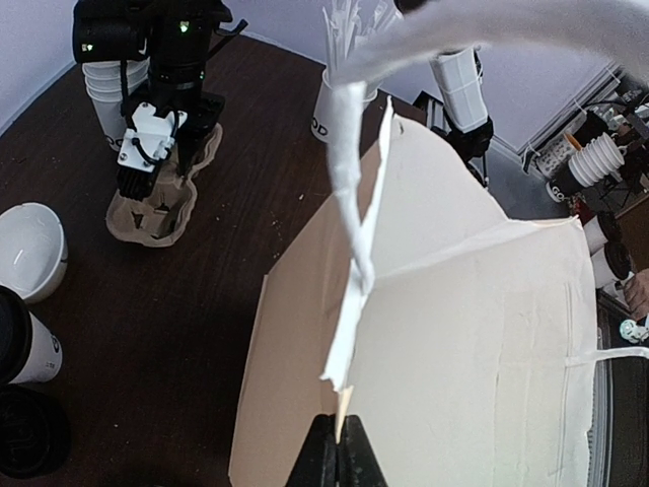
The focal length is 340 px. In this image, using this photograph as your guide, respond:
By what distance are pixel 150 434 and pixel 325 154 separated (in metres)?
0.465

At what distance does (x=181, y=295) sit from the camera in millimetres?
368

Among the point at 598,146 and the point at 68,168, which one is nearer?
the point at 68,168

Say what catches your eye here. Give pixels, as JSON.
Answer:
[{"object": "open white cup", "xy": [30, 249]}, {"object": "black lid", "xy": [25, 431]}, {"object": "takeout coffee", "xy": [37, 351]}]

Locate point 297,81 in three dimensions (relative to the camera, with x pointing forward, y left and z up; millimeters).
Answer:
(603, 70, 333)

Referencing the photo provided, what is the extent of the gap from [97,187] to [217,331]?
0.261 metres

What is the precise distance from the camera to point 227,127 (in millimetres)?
498

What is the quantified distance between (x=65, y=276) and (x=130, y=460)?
22.5cm

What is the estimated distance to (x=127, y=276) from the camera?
1.161ft

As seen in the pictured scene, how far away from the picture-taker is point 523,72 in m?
0.601

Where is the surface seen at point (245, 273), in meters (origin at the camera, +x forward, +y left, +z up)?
(0.409, 0.108, -0.024)

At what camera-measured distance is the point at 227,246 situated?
16.35 inches

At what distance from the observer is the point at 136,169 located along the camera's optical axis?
266 mm

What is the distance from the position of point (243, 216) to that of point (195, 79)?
20.0 cm

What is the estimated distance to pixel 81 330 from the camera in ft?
1.011

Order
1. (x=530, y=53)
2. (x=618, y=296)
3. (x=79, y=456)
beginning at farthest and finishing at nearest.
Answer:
(x=618, y=296)
(x=530, y=53)
(x=79, y=456)

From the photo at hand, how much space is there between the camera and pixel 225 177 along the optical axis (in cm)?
45.7

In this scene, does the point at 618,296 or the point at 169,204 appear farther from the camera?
the point at 618,296
